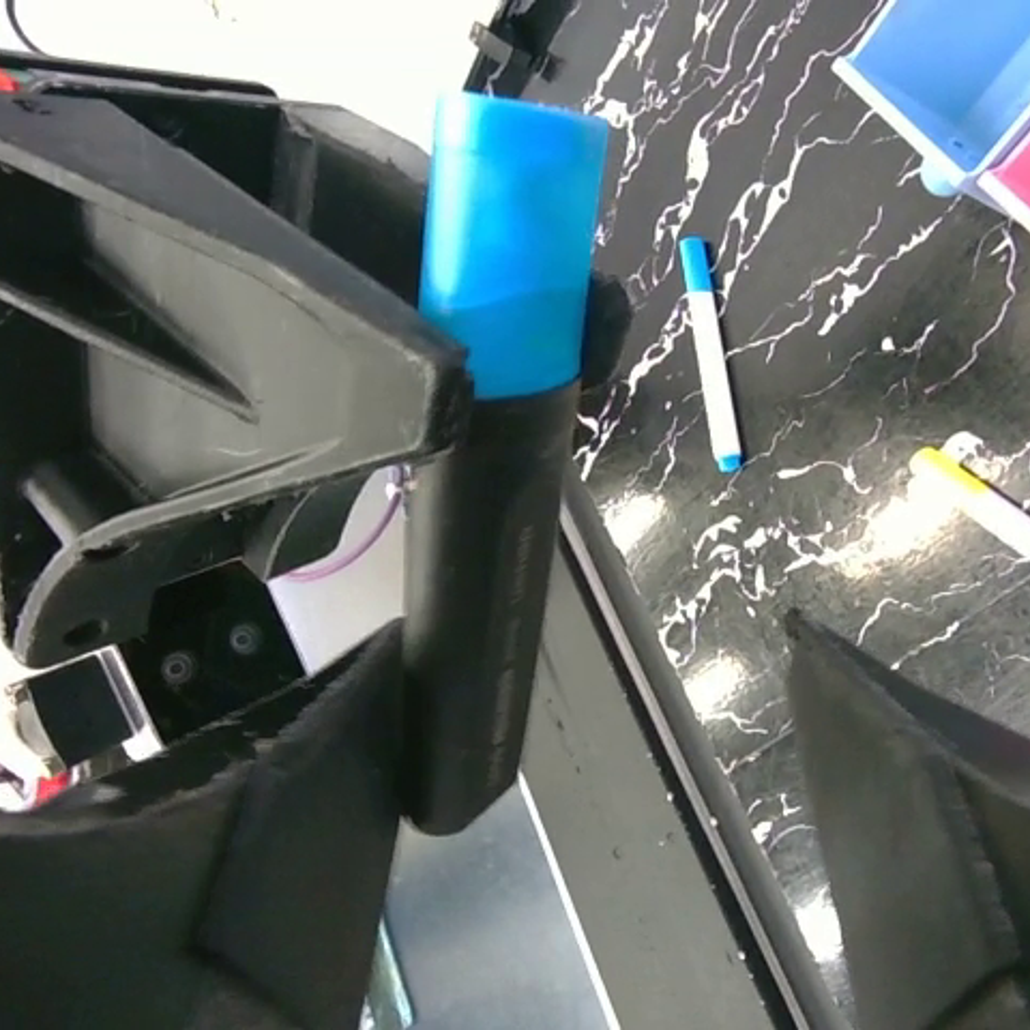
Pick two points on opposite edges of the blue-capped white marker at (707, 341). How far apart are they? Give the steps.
Actual span ≈ 12.2 cm
Opposite edges: (690, 239), (730, 470)
Span in pixels = √((730 − 690)² + (470 − 239)²) = 234 px
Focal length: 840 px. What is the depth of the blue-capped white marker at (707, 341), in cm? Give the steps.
Depth = focal length × actual span / span in pixels = 840 × 12.2 / 234 = 43.8 cm
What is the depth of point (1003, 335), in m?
0.32
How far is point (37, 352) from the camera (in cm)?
12.8
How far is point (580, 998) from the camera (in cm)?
51.9
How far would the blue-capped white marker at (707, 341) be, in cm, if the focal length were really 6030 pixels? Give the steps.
Depth = focal length × actual span / span in pixels = 6030 × 12.2 / 234 = 314.4 cm
